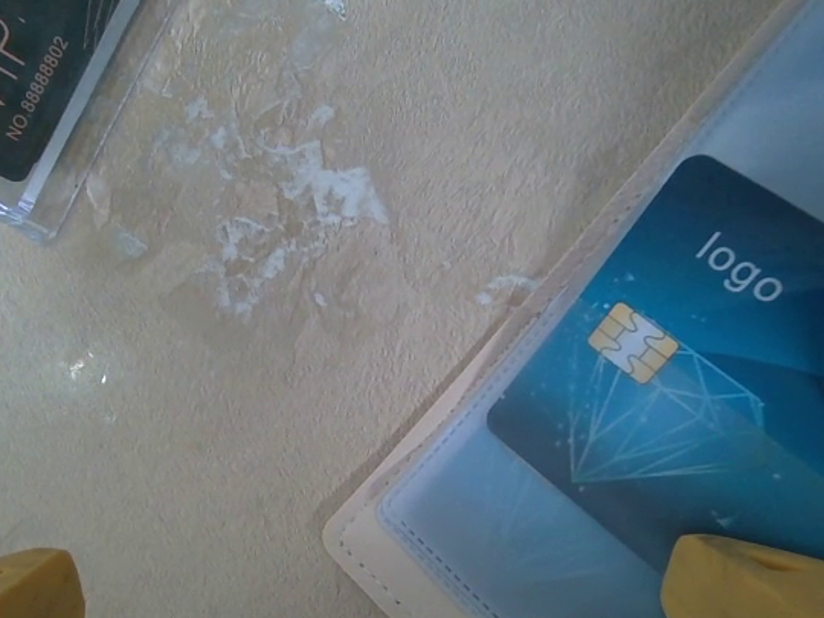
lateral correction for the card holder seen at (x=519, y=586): 27 mm right
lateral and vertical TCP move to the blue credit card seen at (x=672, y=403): 49 mm right / 22 mm up
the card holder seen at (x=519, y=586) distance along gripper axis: 6 mm
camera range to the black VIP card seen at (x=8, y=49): 124 mm
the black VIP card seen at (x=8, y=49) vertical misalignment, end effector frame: 74 mm up
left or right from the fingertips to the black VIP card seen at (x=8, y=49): left
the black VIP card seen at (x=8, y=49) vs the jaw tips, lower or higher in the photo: higher
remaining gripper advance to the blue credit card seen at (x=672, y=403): 14 mm
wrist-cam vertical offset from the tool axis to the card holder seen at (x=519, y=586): 11 mm down
